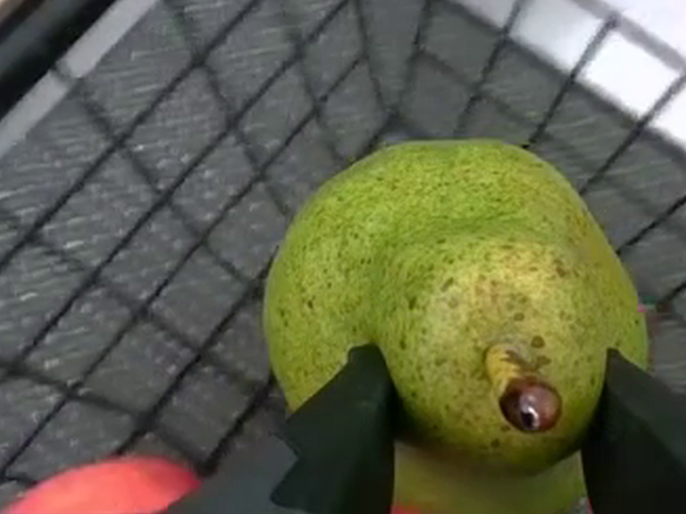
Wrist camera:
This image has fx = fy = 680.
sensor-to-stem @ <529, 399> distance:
7.9 cm.
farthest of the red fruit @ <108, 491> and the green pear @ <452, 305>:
The red fruit.
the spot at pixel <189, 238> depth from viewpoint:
24.8 cm.
